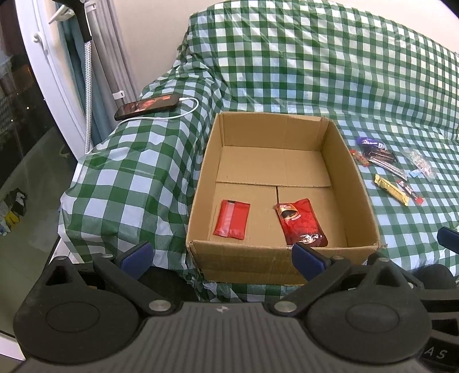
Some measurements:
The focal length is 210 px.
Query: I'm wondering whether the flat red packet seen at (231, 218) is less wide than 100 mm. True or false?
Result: true
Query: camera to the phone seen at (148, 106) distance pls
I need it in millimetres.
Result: 453 mm
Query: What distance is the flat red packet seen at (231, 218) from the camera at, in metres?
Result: 0.398 m
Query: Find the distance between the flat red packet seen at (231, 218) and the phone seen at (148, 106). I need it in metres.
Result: 0.321 m
